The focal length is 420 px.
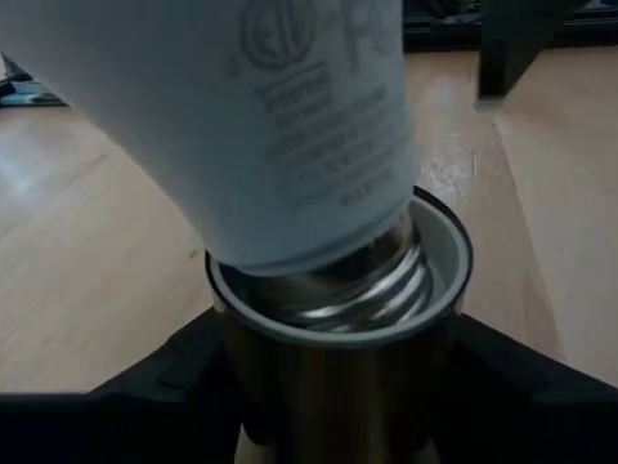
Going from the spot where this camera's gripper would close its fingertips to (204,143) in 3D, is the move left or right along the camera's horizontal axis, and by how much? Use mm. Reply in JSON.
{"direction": "left", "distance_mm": 17}

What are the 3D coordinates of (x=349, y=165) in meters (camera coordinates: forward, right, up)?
(0.056, 0.005, 0.009)

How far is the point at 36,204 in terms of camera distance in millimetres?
239

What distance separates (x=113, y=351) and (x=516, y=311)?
14.3 centimetres

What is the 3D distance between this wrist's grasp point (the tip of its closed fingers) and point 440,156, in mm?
168

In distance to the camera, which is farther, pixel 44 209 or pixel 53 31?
pixel 44 209

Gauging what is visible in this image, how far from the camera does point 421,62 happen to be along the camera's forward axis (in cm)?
40.6

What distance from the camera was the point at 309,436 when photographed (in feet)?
0.24

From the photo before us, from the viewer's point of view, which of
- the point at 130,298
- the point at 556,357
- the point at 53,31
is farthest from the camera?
the point at 130,298

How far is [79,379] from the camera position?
0.14 m

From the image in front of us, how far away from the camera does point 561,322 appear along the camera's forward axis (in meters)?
0.14

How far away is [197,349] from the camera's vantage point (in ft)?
0.23

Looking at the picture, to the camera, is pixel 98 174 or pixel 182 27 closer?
pixel 182 27

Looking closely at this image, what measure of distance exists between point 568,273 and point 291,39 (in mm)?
158

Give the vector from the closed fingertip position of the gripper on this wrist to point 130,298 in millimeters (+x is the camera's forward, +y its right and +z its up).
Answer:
(58, -78, -7)

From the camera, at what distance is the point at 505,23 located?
8.5cm

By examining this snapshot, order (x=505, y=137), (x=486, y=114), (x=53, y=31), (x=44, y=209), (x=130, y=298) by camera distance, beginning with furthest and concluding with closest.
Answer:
1. (x=486, y=114)
2. (x=505, y=137)
3. (x=44, y=209)
4. (x=130, y=298)
5. (x=53, y=31)

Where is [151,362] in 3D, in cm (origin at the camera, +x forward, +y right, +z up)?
(6.5, -2.5, -2.1)

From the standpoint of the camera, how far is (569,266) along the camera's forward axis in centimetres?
16.4

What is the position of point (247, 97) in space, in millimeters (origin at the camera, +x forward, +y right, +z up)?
(46, -7, 15)

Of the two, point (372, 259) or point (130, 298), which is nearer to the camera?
point (372, 259)

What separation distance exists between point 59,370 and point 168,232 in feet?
0.27

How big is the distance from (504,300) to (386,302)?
0.344ft

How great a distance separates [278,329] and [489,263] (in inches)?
5.24

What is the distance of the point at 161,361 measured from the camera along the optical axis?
2.58 inches

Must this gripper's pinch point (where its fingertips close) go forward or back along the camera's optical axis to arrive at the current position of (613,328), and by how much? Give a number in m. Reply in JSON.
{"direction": "forward", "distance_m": 0.030}

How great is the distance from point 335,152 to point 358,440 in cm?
5.0
